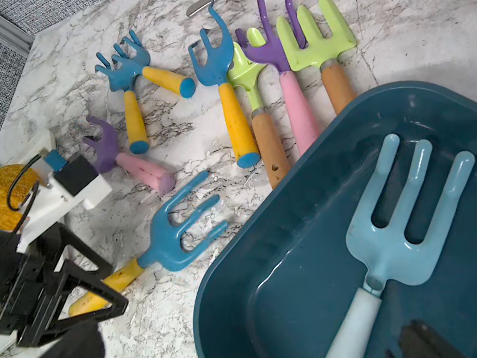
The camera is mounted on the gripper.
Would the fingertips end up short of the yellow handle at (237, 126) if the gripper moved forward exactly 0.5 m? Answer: Nope.
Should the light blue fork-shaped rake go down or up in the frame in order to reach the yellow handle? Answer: Up.
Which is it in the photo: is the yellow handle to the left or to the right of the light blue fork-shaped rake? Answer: Left.
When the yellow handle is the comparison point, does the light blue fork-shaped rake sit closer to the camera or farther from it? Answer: Closer.
